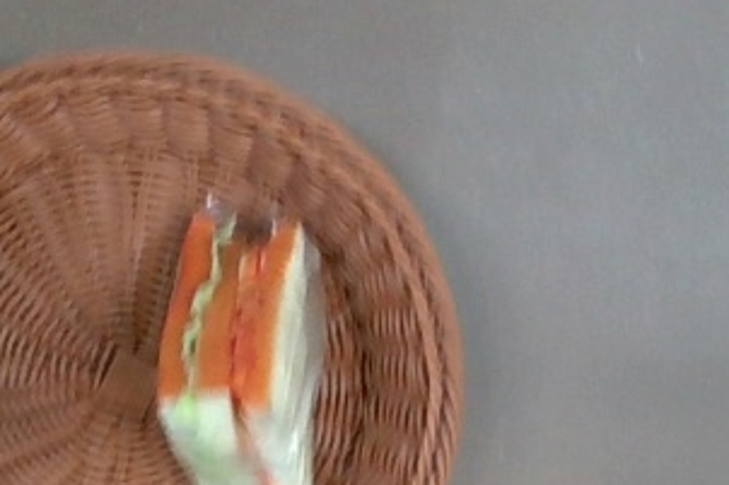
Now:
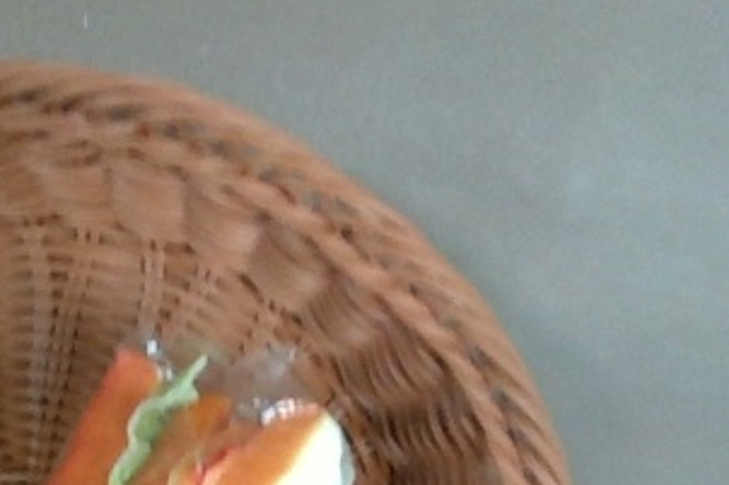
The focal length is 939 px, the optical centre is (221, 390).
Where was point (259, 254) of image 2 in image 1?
[253, 155]
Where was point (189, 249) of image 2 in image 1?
[212, 160]
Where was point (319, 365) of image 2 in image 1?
[295, 219]
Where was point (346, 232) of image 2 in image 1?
[302, 134]
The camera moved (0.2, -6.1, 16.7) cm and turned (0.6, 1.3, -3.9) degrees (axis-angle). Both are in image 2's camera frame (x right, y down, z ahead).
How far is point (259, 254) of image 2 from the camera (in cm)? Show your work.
Match in image 1: (253, 155)
Lens distortion: small
Corrected for the turn = (253, 155) rotated by (-0.6, -1.3, 3.9) degrees = (247, 168)
Shift in y = 168 − 254 = -86 px
Pixels from centre = 168 − 390 = -222 px
Depth = (focal length × move down − pixels from centre × move ahead) ÷ shift = (939 × (-6.1) − (-222) × 16.7) ÷ (-86) = (-5727.9 − (-3707.4)) ÷ (-86) = -2020.5 ÷ (-86) = 23.5 cm
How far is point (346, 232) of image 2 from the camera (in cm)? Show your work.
Match in image 1: (302, 134)
Lens distortion: small
Corrected for the turn = (302, 134) rotated by (-0.6, -1.3, 3.9) degrees = (297, 150)
Shift in y = 150 − 232 = -82 px
Pixels from centre = 150 − 390 = -240 px
Depth = (focal length × move down − pixels from centre × move ahead) ÷ shift = (939 × (-6.1) − (-240) × 16.7) ÷ (-82) = (-5727.9 − (-4008)) ÷ (-82) = -1719.9 ÷ (-82) = 21.0 cm
